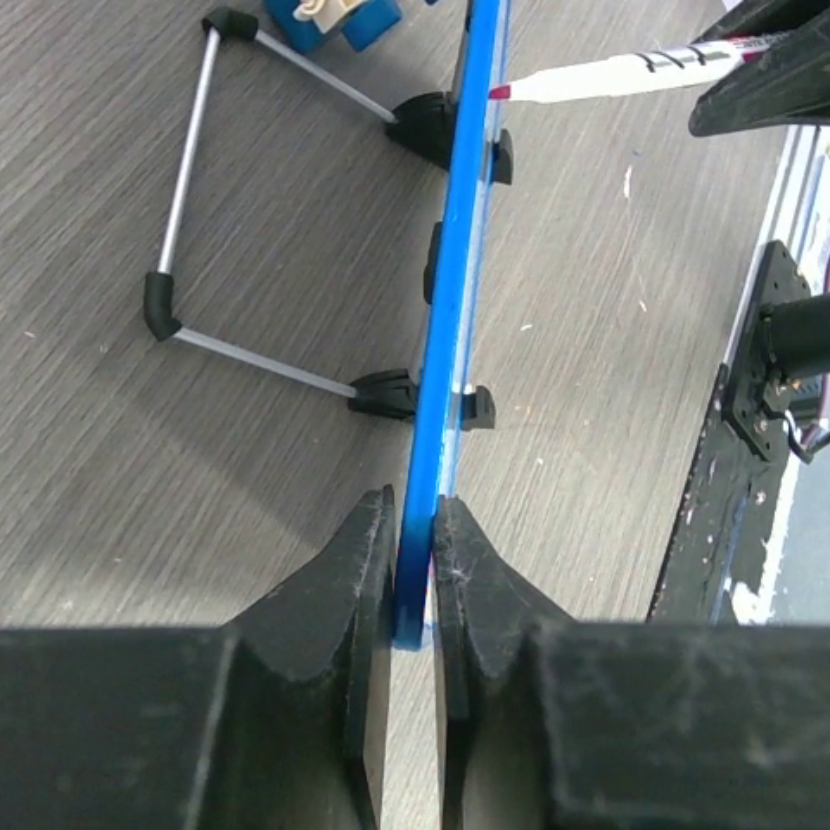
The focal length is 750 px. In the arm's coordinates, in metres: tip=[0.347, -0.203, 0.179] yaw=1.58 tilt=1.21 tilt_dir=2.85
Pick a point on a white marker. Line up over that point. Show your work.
White marker: pixel (694, 64)
Where the gripper would land: (140, 550)
Gap right in the image ≈ 0.074 m
Gap up in the image ≈ 0.122 m
Image right, in the arm's axes = (cos(yaw), sin(yaw)) = (cos(1.58), sin(1.58)) = (-0.009, 1.000)
Image up, in the arm's axes = (-sin(yaw), cos(yaw)) = (-1.000, -0.009)
Move = gap right * image right + gap up * image up = 0.074 * (-0.009, 1.000) + 0.122 * (-1.000, -0.009) = (-0.123, 0.073) m
Target = tip + move = (0.347, -0.203) + (-0.123, 0.073) = (0.224, -0.130) m
Length of the move = sqrt((-0.123)^2 + 0.073^2) = 0.143 m
Already lined up (within 0.02 m)? 0.143 >= 0.02, so no
